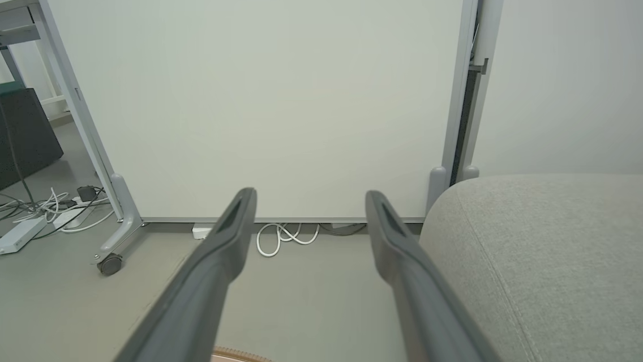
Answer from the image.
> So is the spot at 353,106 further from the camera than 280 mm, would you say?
yes
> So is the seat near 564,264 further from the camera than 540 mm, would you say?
no
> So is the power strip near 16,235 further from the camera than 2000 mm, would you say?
no
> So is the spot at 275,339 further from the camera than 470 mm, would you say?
yes
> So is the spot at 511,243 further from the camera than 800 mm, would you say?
no
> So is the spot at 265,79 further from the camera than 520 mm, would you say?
yes
